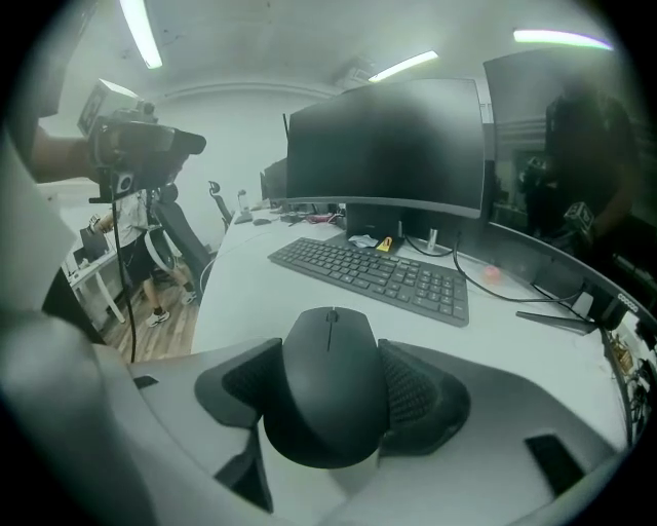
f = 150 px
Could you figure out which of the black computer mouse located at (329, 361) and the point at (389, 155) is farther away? It would be the point at (389, 155).
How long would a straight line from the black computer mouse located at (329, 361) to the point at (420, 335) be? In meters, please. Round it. Close to 0.15 m.
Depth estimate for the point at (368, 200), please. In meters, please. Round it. Somewhere near 0.35 m.
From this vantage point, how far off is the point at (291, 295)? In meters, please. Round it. It's about 0.26 m away.
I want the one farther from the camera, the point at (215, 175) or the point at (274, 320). Farther: the point at (215, 175)
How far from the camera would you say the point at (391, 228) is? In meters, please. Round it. That's 0.44 m.
